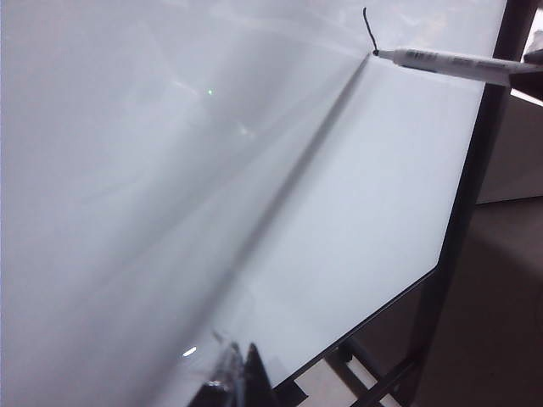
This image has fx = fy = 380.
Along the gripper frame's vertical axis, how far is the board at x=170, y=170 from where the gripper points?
Down: 2.6cm.

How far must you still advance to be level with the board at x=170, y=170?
17.3cm.

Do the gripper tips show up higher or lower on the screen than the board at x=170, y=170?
Lower.

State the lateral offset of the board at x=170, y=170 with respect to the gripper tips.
Left: 6.5cm.

